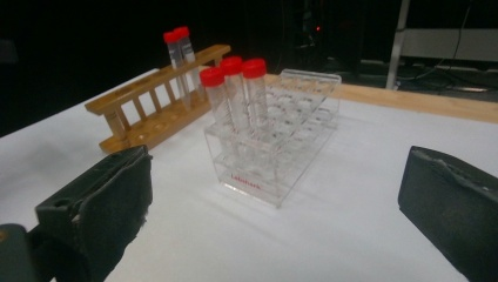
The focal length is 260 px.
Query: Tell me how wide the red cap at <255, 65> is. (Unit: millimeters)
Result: 20
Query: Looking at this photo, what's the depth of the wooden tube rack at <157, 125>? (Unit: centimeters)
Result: 39.0
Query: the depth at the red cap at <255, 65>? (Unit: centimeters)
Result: 21.5
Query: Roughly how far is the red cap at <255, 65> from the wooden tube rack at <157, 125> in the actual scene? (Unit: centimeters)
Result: 23.0
